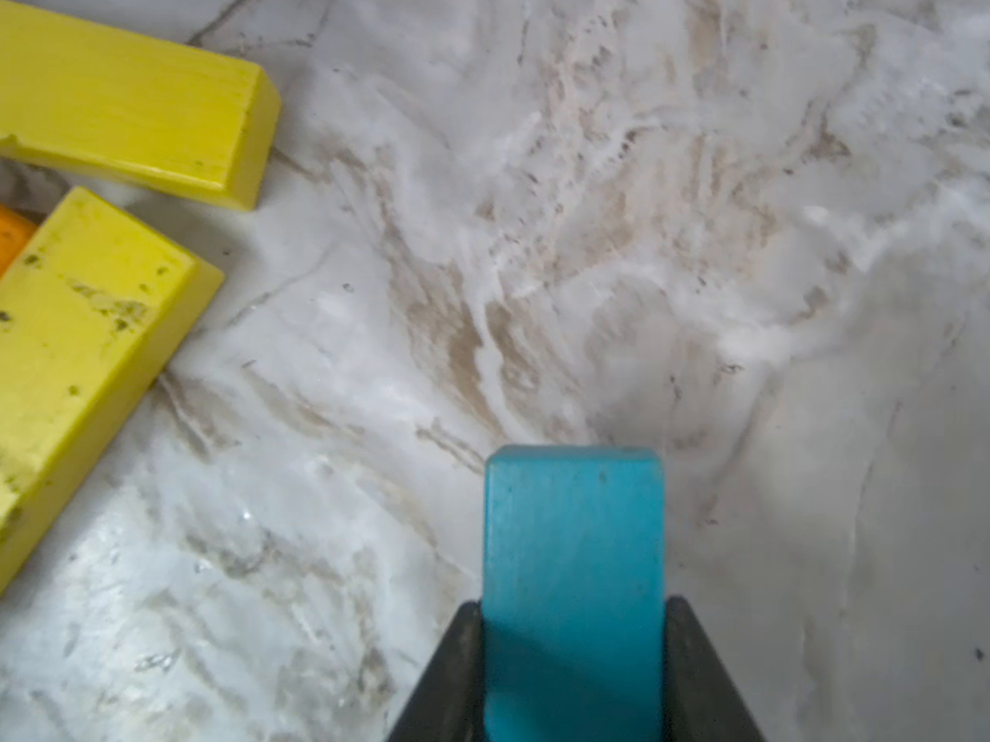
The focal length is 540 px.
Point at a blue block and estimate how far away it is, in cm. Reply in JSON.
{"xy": [572, 604], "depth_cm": 8.3}
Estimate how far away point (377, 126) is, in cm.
14.0
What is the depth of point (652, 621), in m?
0.082
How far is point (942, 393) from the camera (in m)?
0.155
